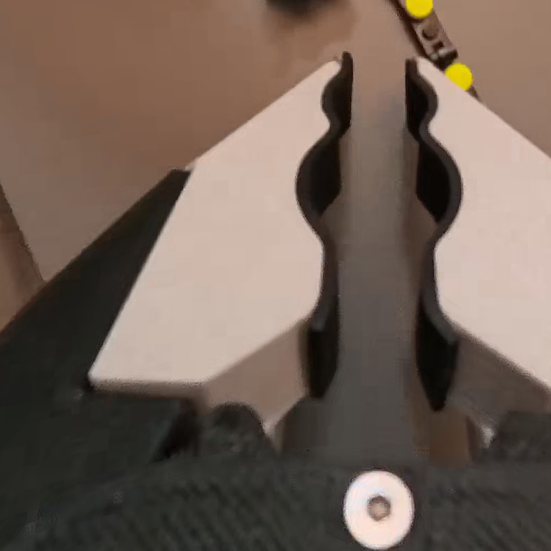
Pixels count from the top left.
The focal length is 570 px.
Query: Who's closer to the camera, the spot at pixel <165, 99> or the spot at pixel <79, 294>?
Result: The spot at pixel <79, 294>
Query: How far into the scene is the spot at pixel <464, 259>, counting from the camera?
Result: 3.1 in
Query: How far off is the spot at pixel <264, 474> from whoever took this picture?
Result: 2.4 in
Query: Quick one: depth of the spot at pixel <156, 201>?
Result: 3.7 in
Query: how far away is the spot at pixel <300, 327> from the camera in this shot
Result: 2.9 in
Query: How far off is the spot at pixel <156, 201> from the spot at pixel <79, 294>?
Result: 0.7 in
